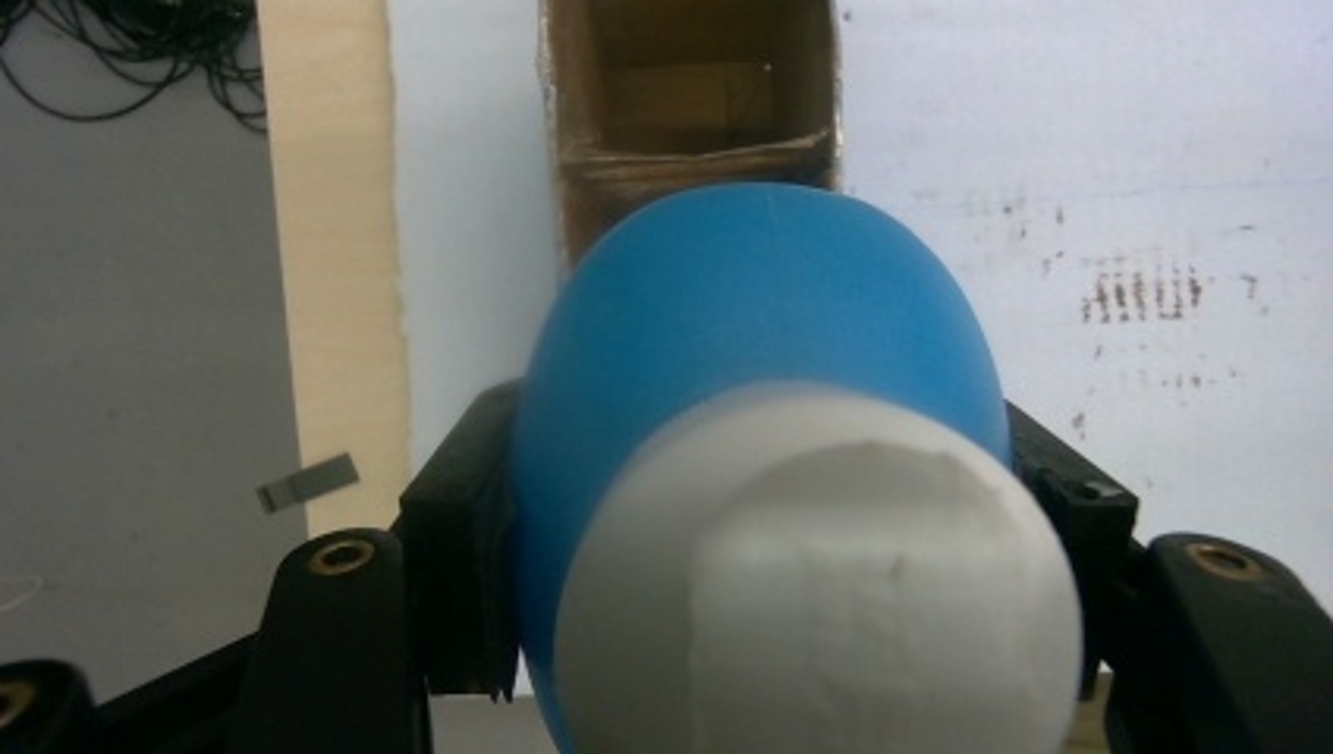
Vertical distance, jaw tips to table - 32.0 centimeters.
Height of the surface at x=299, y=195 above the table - 0.0 centimeters.
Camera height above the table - 43.2 centimeters.
